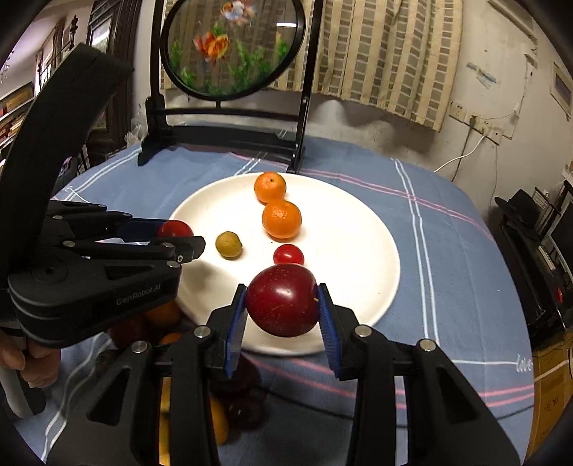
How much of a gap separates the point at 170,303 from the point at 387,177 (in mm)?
417

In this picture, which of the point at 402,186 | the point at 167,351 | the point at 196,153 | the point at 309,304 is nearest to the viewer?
the point at 167,351

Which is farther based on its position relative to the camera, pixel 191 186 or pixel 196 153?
pixel 196 153

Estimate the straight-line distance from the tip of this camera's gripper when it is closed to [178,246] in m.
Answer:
0.075

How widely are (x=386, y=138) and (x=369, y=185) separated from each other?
0.693 m

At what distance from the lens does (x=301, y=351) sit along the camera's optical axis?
136 mm

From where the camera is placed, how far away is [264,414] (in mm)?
112

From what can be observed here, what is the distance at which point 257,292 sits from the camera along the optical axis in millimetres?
103

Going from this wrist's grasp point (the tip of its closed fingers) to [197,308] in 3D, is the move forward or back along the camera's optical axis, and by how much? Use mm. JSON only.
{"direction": "forward", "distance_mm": 32}

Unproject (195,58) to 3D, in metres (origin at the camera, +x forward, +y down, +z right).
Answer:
(0.303, -0.342, -0.173)

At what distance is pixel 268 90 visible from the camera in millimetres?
885

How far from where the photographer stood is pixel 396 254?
0.216 metres

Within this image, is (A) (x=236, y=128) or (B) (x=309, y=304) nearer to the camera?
(B) (x=309, y=304)

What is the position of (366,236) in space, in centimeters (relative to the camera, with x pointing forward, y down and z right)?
(25.9, 0.3, 10.1)

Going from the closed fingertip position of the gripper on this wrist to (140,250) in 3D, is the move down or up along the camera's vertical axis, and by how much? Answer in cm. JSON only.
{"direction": "up", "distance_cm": 2.9}

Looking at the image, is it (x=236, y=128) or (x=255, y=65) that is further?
(x=236, y=128)

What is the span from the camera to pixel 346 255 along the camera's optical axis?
247mm

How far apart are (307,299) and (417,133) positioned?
1.034 meters

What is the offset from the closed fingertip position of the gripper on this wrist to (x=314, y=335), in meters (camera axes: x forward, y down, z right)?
(0.033, 0.044, 0.024)

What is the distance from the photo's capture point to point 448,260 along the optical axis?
9.62 inches

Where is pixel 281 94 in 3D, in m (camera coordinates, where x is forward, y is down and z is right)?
(0.888, -0.656, -0.013)

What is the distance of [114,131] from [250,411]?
1.618 m

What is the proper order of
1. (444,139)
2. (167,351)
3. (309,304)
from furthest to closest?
(444,139), (309,304), (167,351)

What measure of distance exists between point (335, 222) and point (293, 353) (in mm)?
189

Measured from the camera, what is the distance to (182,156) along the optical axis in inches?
16.07

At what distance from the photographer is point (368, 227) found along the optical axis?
10.36 inches

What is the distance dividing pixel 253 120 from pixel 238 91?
717 mm
